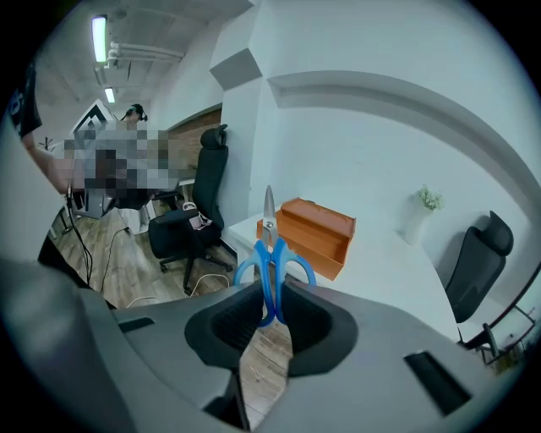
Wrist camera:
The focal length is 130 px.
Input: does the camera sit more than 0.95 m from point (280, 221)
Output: no
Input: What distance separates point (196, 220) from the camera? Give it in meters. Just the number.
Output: 0.915
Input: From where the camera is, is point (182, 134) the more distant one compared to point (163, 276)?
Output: yes
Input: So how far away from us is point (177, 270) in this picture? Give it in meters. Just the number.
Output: 1.032
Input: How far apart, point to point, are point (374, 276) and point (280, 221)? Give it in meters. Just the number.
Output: 0.362
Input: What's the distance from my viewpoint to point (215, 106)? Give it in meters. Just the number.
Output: 1.022
